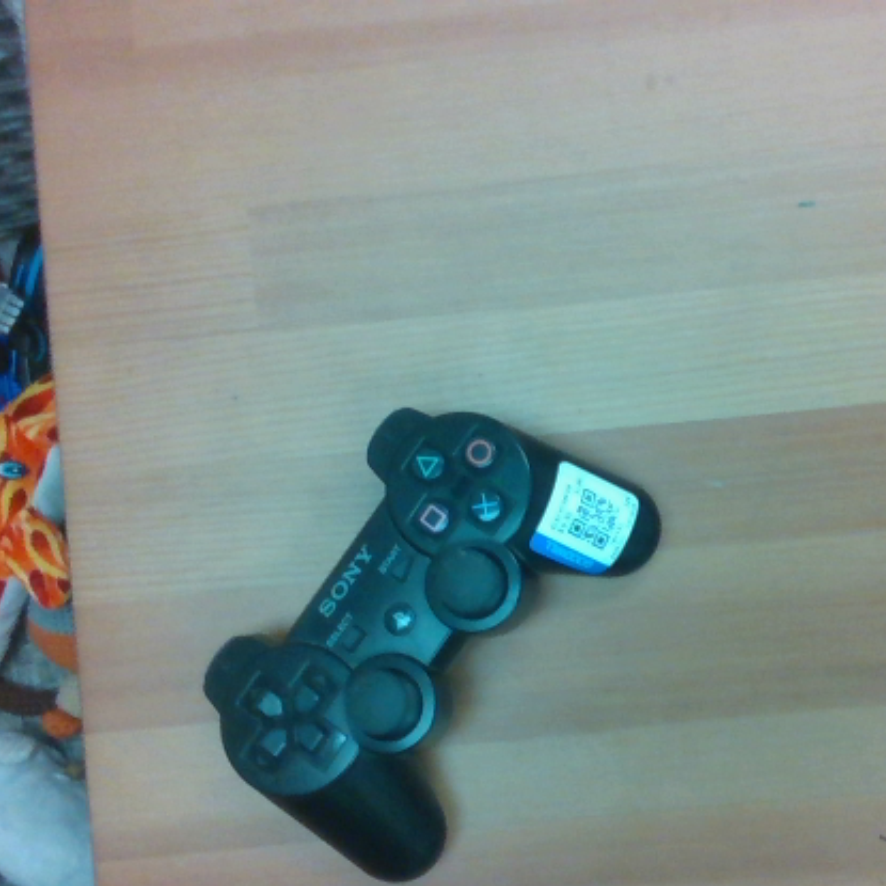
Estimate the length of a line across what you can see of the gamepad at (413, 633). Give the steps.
Actual span ≈ 13.2 cm
Edge pixels: (288, 811), (546, 445)
Apparent span = √((546 - 288)² + (811 - 445)²) = 448 px
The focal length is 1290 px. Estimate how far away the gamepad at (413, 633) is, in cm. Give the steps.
Distance from the camera = focal length · actual span / apparent span = 1290 · 13.2 / 448 = 38.0 cm
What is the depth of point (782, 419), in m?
0.424
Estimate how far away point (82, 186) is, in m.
0.443
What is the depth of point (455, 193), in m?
0.436
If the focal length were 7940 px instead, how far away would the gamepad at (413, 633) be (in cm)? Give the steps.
Distance from the camera = focal length · actual span / apparent span = 7940 · 13.2 / 448 = 233.9 cm
